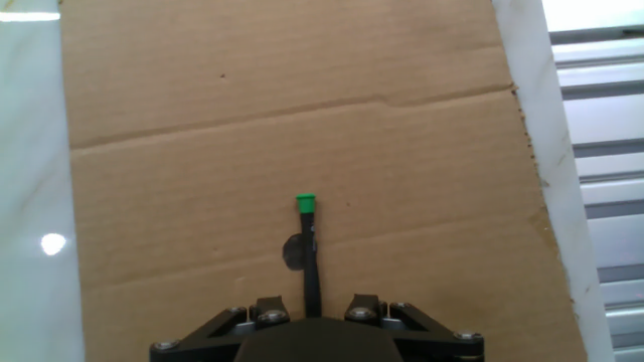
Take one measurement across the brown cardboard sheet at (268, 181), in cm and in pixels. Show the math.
Physical size ≈ 29.1 cm
Edge pixels: (73, 181), (537, 181)
Size in the image = 537 − 73 = 464 px
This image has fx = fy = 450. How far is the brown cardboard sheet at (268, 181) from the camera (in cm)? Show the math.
Depth = focal length × physical size ÷ size in the image = 450 × 29.1 ÷ 464 = 28.2 cm
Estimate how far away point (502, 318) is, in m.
0.272
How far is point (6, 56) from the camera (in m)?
0.305
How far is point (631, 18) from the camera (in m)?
0.317
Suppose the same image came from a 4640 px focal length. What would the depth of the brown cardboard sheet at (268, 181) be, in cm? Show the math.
Depth = focal length × physical size ÷ size in the image = 4640 × 29.1 ÷ 464 = 291.0 cm
